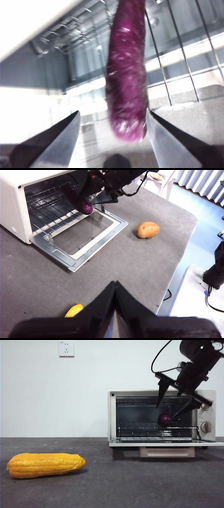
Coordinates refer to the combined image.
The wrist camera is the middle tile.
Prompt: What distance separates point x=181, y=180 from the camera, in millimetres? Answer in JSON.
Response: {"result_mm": 2997}

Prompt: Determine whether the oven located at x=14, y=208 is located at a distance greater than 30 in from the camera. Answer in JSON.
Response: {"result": false}

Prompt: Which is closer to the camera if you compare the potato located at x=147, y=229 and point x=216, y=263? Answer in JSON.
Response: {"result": "point x=216, y=263"}

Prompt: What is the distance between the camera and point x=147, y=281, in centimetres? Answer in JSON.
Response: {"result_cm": 48.6}

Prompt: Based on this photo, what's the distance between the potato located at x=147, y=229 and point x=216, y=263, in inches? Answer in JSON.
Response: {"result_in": 9.4}

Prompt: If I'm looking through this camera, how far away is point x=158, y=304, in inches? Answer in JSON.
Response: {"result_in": 17.4}

